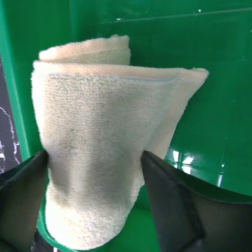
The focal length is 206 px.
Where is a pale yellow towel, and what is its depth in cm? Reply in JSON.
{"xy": [94, 136], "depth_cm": 11.7}
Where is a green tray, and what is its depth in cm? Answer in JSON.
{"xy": [220, 105], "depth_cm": 13.1}
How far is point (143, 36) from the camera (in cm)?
13.9
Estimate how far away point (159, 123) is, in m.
0.13
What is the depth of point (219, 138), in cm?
13.9
